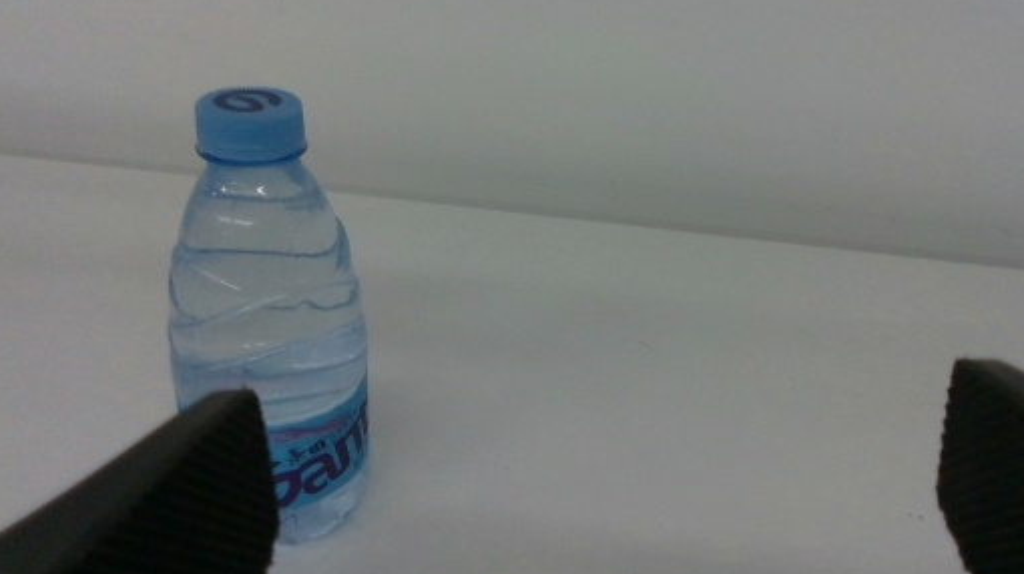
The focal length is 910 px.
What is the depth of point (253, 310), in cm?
28.9
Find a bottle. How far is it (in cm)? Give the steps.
Location: (268, 334)
Edges: (171, 317), (359, 314)
Size in the image = √((359 - 171)² + (317 - 314)²) = 188 px
Physical size ≈ 6.0 cm
Depth = focal length · physical size / size in the image = 910 · 6.0 / 188 = 29.0 cm
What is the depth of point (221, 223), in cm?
28.3
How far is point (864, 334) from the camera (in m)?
0.50
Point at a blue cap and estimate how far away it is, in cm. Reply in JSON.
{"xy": [249, 129], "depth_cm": 26.9}
